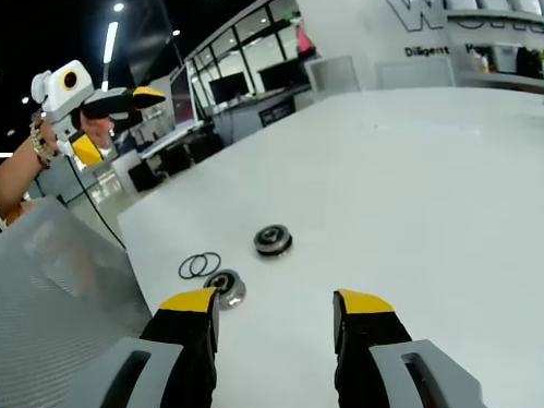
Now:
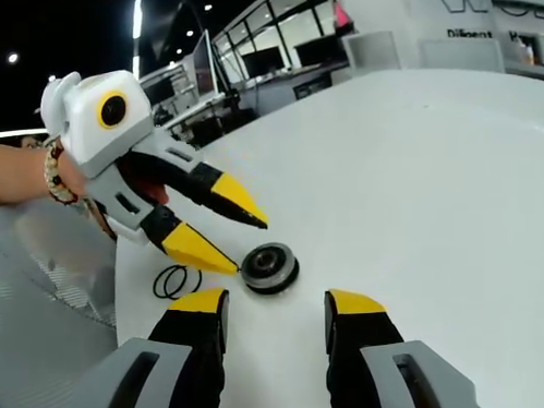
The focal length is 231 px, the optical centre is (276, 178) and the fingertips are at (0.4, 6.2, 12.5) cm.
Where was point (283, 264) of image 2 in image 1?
[283, 234]
